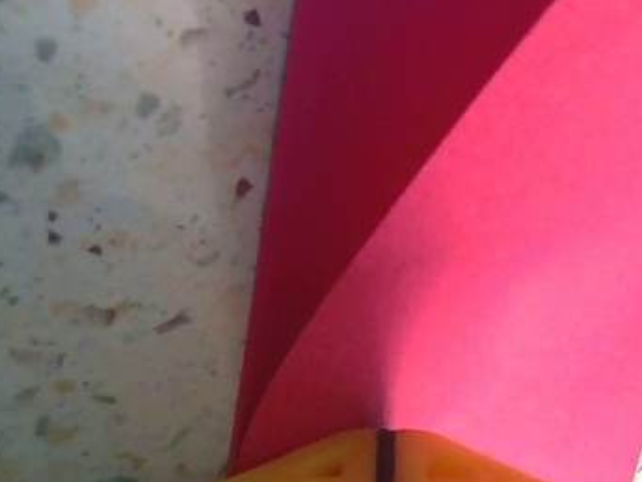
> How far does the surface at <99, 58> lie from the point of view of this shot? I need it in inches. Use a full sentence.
From the viewpoint of this photo, the surface at <99, 58> is 2.2 in away.
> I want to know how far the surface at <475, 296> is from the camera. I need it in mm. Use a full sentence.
The surface at <475, 296> lies at roughly 90 mm from the camera.
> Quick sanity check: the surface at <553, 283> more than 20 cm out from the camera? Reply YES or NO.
NO.
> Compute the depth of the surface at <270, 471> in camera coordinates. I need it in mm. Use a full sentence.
The distance from the camera to the surface at <270, 471> is 78 mm.
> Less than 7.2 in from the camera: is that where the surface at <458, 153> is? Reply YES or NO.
YES.
